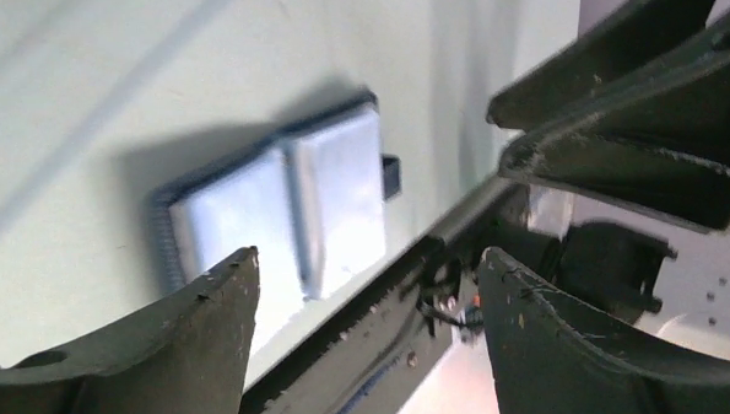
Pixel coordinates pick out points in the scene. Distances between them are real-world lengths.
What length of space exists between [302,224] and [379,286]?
121 mm

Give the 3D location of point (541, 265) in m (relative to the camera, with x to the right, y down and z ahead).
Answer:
(0.146, 0.049, 0.434)

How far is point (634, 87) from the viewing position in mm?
161

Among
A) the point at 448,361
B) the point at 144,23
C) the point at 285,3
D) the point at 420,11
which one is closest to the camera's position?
the point at 144,23

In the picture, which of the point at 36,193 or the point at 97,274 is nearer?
the point at 36,193

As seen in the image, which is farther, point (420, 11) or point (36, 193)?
point (420, 11)

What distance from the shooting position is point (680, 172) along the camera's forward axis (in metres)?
0.175

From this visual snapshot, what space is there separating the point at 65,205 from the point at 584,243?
0.366 metres

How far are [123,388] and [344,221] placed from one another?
0.741 feet

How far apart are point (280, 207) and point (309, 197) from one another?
1.8cm

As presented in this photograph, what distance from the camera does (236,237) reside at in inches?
9.35

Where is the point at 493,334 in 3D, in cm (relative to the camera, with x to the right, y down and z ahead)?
(3.2, 3.2, 13.3)

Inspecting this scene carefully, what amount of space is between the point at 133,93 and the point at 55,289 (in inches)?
2.96

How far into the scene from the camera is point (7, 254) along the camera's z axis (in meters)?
0.174

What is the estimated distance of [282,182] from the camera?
0.256 m

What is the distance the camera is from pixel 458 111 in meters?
0.406

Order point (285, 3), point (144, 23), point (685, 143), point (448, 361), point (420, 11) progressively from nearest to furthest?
point (685, 143), point (144, 23), point (285, 3), point (420, 11), point (448, 361)

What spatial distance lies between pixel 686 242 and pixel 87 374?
764mm

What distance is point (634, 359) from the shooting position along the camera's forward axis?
0.074 m

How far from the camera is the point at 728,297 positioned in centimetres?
37.6

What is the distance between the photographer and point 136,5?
0.617 feet

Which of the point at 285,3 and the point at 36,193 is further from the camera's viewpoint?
the point at 285,3

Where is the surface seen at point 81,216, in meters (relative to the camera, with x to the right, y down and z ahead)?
(-0.102, 0.003, 0.190)
